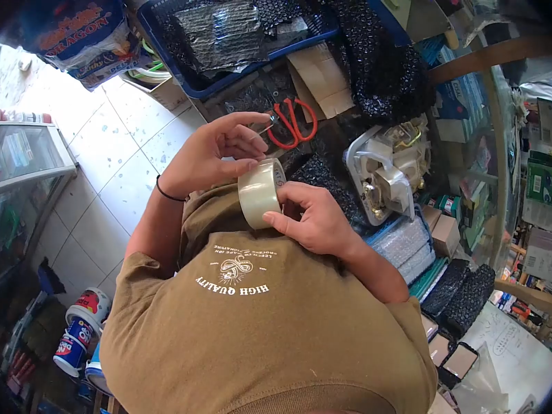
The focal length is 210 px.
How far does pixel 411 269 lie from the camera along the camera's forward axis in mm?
495

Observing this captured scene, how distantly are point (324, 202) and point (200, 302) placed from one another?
16.5cm

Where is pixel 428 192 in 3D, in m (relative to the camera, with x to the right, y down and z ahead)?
(0.527, -0.052, 0.592)

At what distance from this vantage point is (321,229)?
235 mm

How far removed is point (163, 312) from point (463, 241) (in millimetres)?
992

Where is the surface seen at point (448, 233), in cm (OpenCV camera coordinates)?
(49.9, 7.3, 46.2)

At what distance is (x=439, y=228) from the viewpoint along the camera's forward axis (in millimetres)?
487

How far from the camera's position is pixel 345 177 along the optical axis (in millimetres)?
507

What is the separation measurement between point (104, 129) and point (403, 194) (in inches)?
57.04

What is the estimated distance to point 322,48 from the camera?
35.8 centimetres

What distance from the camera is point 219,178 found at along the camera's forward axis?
0.237 metres

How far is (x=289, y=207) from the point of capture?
281 millimetres

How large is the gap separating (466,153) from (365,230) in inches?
18.00

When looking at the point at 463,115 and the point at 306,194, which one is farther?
the point at 463,115

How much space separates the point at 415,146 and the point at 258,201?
42.0 centimetres

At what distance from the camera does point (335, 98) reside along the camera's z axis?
38.5cm

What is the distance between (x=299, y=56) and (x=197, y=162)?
314mm

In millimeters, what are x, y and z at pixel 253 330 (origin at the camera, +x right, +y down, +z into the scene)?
(-16, 89, 135)

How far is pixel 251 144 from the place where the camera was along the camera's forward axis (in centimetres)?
26.9
